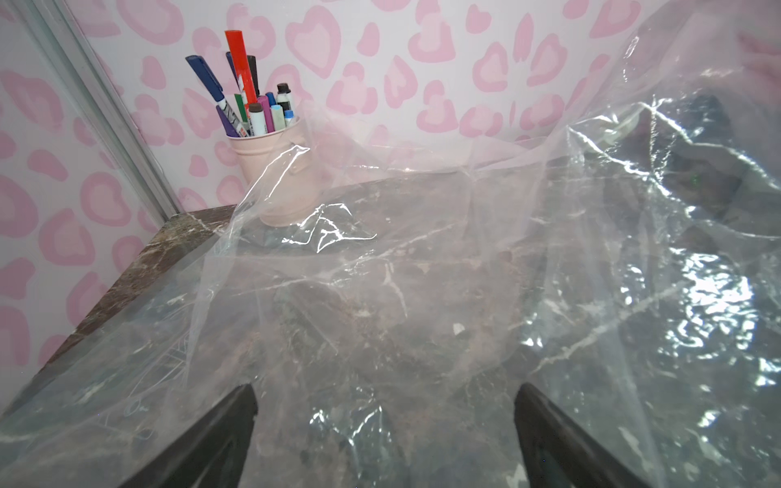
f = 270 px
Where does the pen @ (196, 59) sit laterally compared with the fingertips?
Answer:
Around 18.4 cm left.
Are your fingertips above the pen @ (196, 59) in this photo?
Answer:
No.
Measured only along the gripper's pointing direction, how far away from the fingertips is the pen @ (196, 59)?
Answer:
The pen @ (196, 59) is 25.7 cm ahead.
